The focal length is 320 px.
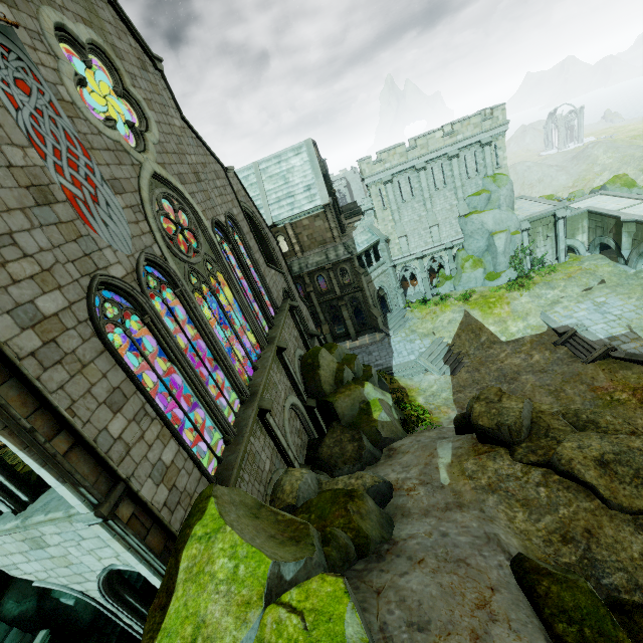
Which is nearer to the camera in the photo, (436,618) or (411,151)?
(436,618)

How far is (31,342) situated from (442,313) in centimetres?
3331

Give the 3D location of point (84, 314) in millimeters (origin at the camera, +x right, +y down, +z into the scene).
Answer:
(-5525, -153, 7508)

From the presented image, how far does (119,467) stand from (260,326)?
38.7ft

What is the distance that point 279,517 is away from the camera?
799cm

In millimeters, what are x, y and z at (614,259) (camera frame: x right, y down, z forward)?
(29207, -6162, 32062)

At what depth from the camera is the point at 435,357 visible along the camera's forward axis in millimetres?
29281

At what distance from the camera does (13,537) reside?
7750mm

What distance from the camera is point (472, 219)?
32531 millimetres

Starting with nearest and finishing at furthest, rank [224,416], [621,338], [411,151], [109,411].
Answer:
1. [109,411]
2. [224,416]
3. [621,338]
4. [411,151]

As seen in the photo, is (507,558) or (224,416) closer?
(507,558)

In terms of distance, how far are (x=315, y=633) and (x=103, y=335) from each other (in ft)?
24.0

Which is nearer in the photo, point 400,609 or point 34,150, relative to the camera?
point 400,609

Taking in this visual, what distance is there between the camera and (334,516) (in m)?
9.28

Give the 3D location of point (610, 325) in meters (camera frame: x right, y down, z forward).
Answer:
(22.42, 0.27, 24.95)

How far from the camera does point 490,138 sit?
3039cm

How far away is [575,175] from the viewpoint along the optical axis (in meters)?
72.8

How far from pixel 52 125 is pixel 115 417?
759 centimetres

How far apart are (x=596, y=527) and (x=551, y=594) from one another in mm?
4642

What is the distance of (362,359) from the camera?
32812mm

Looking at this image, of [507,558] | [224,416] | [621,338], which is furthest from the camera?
[621,338]

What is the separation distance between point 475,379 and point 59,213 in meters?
27.8

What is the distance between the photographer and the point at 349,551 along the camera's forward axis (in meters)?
7.97
